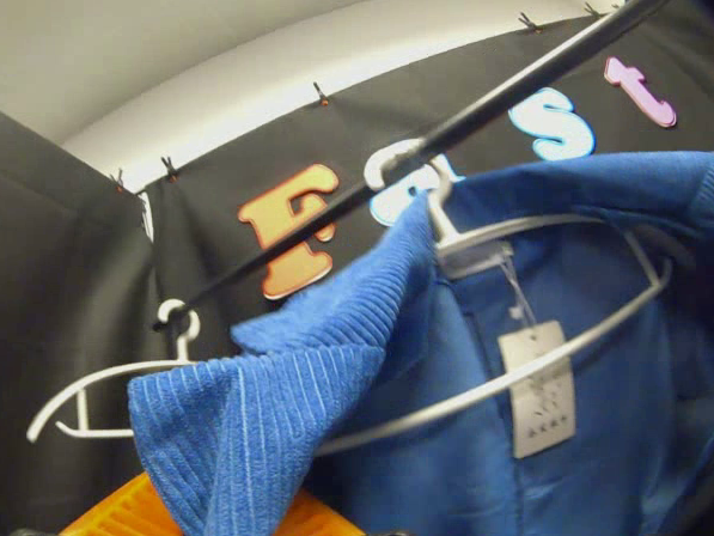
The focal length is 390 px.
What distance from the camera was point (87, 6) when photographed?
107.2cm

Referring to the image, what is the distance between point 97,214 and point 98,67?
4.715ft

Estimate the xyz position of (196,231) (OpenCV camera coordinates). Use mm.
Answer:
(-441, -117, 990)

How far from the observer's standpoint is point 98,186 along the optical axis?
88.7 cm

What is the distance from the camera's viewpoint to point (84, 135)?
186.9 centimetres

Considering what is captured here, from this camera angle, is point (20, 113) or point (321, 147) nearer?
point (321, 147)

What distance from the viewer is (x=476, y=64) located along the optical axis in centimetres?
91.6

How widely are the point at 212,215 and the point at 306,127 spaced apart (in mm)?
391

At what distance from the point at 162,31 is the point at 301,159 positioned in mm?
1484

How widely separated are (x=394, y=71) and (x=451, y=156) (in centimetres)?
37.7

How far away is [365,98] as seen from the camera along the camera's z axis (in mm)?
976

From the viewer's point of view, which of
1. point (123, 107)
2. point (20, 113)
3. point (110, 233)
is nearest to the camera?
point (110, 233)

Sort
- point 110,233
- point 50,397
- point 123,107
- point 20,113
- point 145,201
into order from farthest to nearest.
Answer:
point 123,107, point 20,113, point 145,201, point 110,233, point 50,397

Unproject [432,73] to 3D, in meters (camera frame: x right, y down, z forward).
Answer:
(0.261, -0.595, 0.945)

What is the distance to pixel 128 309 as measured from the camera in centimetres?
82.1

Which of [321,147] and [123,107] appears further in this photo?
[123,107]

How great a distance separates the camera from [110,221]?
34.98 inches

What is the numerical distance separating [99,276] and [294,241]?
2.307 feet

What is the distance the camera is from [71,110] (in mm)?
1625

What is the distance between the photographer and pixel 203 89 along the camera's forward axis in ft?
5.832

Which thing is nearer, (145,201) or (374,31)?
(145,201)

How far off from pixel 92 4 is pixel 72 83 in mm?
600

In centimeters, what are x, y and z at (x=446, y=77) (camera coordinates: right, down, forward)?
(29.6, -57.2, 92.8)
